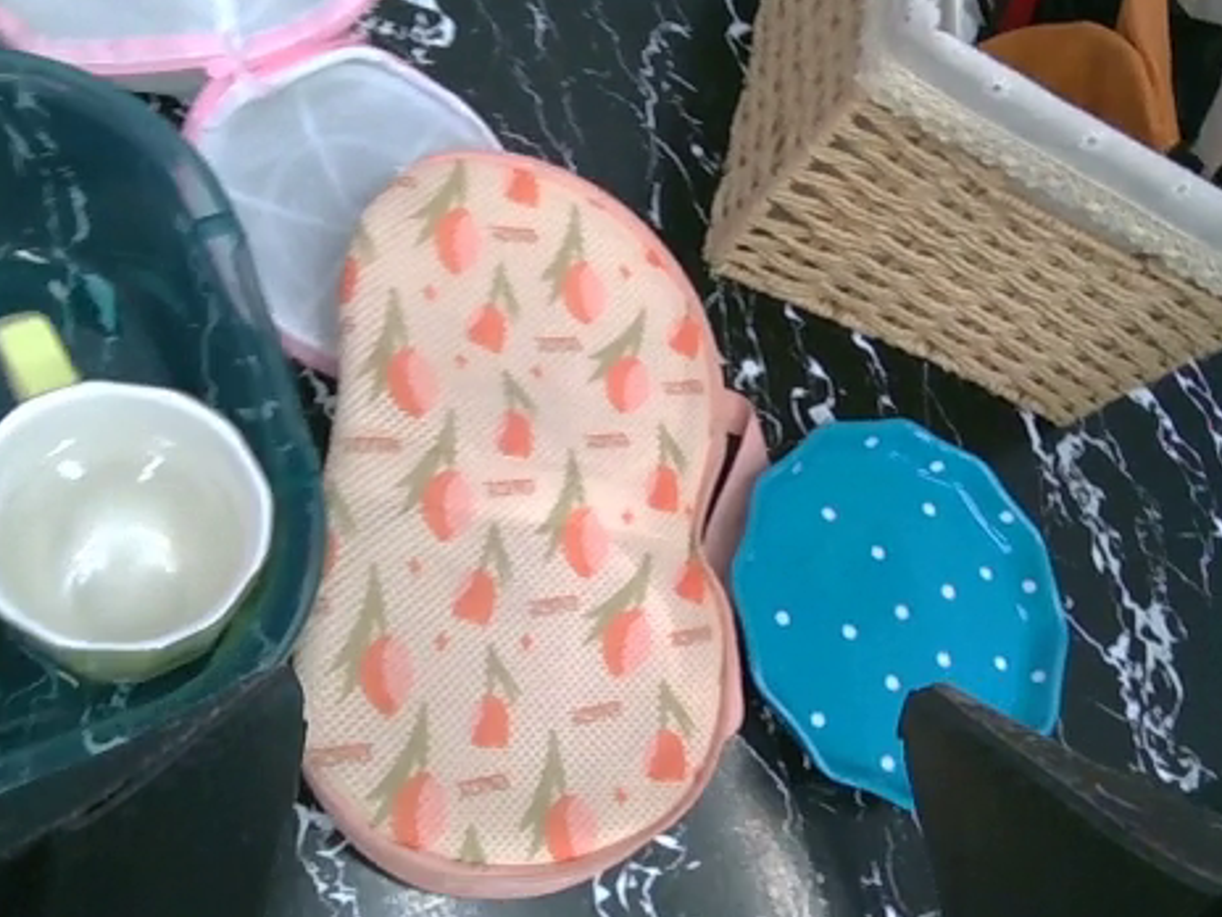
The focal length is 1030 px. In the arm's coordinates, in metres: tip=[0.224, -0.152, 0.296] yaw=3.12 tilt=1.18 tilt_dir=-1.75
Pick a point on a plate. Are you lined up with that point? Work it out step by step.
Plate: at (891, 575)
Going straight down, the gripper lands at: (363, 796)
Offset right in the picture ≈ 0.260 m
Offset up in the picture ≈ 0.122 m
Picture right, in the arm's axes = (cos(yaw), sin(yaw)) = (cos(3.12), sin(3.12)) = (-1.000, 0.022)
Picture up, in the arm's axes = (-sin(yaw), cos(yaw)) = (-0.022, -1.000)
Move = offset right × picture right + offset up × picture up = 0.260 × (-1.000, 0.022) + 0.122 × (-0.022, -1.000) = (-0.263, -0.116) m
Goal = tip + move = (0.224, -0.152) + (-0.263, -0.116) = (-0.039, -0.268) m
Length of the move = √((-0.263)² + (-0.116)²) = 0.287 m
Lined up (within 0.02 m)? 0.287 ≥ 0.02, so no
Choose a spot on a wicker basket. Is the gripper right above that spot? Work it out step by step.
Wicker basket: at (920, 198)
Going straight down, the gripper lands at: (363, 796)
Offset right in the picture ≈ 0.220 m
Offset up in the picture ≈ 0.272 m
Picture right, in the arm's axes = (cos(yaw), sin(yaw)) = (cos(3.12), sin(3.12)) = (-1.000, 0.022)
Picture up, in the arm's axes = (-sin(yaw), cos(yaw)) = (-0.022, -1.000)
Move = offset right × picture right + offset up × picture up = 0.220 × (-1.000, 0.022) + 0.272 × (-0.022, -1.000) = (-0.226, -0.267) m
Goal = tip + move = (0.224, -0.152) + (-0.226, -0.267) = (-0.002, -0.419) m
Length of the move = √((-0.226)² + (-0.267)²) = 0.350 m
Lined up (within 0.02 m)? 0.350 ≥ 0.02, so no
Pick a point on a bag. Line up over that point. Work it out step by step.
Bag: at (522, 662)
Going straight down, the gripper lands at: (363, 796)
Offset right in the picture ≈ 0.061 m
Offset up in the picture ≈ 0.055 m
Picture right, in the arm's axes = (cos(yaw), sin(yaw)) = (cos(3.12), sin(3.12)) = (-1.000, 0.022)
Picture up, in the arm's axes = (-sin(yaw), cos(yaw)) = (-0.022, -1.000)
Move = offset right × picture right + offset up × picture up = 0.061 × (-1.000, 0.022) + 0.055 × (-0.022, -1.000) = (-0.062, -0.054) m
Goal = tip + move = (0.224, -0.152) + (-0.062, -0.054) = (0.162, -0.206) m
Length of the move = √((-0.062)² + (-0.054)²) = 0.082 m
Lined up to begin with (within 0.02 m)? 0.082 ≥ 0.02, so no
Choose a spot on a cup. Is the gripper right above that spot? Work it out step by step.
Cup: at (111, 504)
Going straight down, the gripper lands at: (363, 796)
Offset right in the picture ≈ -0.095 m
Offset up in the picture ≈ 0.097 m
Picture right, in the arm's axes = (cos(yaw), sin(yaw)) = (cos(3.12), sin(3.12)) = (-1.000, 0.022)
Picture up, in the arm's axes = (-sin(yaw), cos(yaw)) = (-0.022, -1.000)
Move = offset right × picture right + offset up × picture up = -0.095 × (-1.000, 0.022) + 0.097 × (-0.022, -1.000) = (0.093, -0.099) m
Goal = tip + move = (0.224, -0.152) + (0.093, -0.099) = (0.317, -0.251) m
Length of the move = √(0.093² + (-0.099)²) = 0.136 m
Lined up (within 0.02 m)? 0.136 ≥ 0.02, so no
